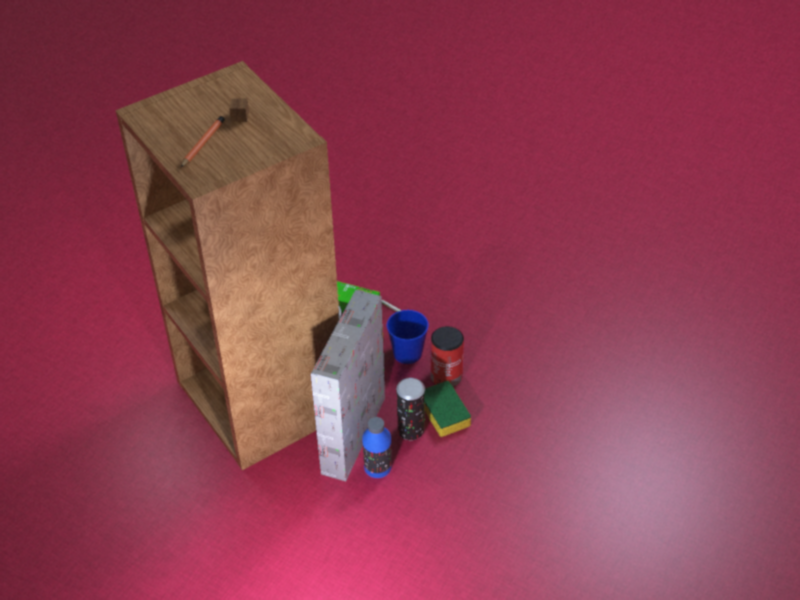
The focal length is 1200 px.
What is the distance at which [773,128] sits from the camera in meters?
3.027

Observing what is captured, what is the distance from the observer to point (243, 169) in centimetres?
186.9

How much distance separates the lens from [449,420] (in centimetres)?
235.7

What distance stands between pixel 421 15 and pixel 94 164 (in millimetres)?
1036

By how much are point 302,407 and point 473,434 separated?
0.343m

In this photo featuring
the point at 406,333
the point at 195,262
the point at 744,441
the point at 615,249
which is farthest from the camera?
the point at 615,249

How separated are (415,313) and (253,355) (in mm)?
465

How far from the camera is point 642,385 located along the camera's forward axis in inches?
96.57

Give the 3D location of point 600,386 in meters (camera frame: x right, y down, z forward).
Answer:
(0.408, 0.176, 2.452)

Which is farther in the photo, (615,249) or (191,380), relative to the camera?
(615,249)

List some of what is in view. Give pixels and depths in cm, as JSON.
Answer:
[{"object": "sponge", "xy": [446, 409], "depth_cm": 237.6}, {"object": "cup", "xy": [407, 335], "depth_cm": 252.5}]

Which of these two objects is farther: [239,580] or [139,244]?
[139,244]

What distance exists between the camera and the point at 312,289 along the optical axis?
2.114 meters

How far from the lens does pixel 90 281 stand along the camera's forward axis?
268.2 cm

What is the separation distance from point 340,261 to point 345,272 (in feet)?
0.123

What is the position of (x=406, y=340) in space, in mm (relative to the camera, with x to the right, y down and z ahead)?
(13, 82, 2428)

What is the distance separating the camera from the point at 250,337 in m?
2.094

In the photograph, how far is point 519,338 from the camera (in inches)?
100.25
